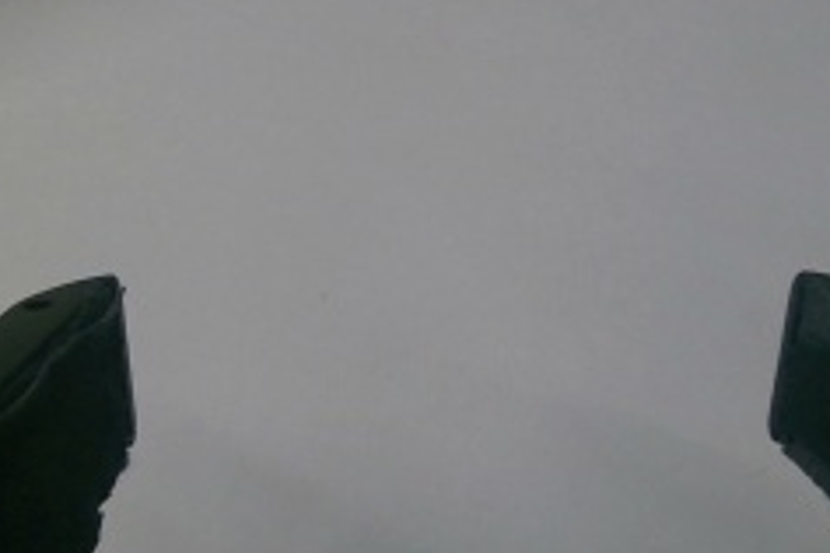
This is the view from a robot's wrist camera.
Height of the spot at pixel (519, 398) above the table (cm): 0.0
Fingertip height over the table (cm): 5.3
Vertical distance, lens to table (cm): 13.2
